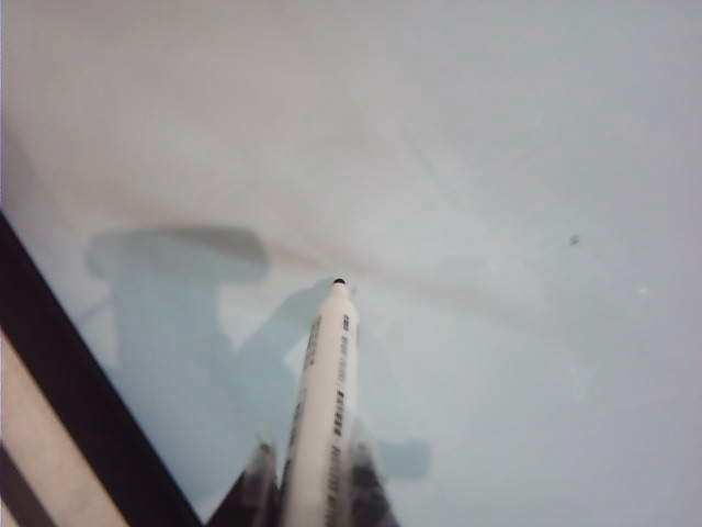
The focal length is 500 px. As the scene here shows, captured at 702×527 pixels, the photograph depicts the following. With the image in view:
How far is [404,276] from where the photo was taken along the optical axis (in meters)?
0.182

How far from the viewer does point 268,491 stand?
8.8 centimetres

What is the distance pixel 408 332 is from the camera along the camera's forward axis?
0.187 metres

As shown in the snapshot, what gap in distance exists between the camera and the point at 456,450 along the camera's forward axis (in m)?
0.192

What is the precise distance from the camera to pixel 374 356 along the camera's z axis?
197mm

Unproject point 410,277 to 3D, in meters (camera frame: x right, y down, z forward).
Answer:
(0.019, 0.006, 0.182)

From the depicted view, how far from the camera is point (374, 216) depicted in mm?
180

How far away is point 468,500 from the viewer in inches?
7.75

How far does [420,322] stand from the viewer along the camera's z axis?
0.604 feet

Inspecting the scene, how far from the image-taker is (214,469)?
28.0 centimetres
